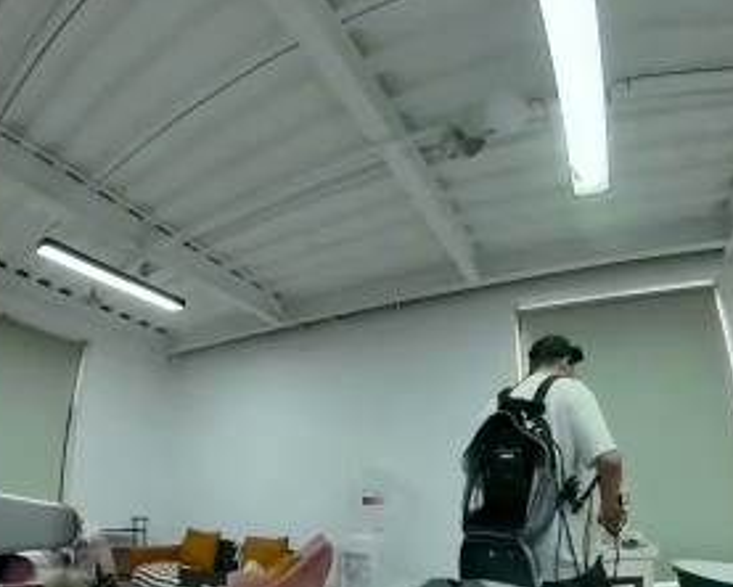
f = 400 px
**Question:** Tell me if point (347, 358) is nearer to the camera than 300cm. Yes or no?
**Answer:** no

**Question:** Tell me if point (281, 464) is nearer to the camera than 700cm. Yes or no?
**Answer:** yes

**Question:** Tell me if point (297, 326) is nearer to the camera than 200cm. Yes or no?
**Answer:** no

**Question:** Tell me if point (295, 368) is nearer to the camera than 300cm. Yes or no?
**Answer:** no

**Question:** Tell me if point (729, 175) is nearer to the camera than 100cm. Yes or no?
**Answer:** no

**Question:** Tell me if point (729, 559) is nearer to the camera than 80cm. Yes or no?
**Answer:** no

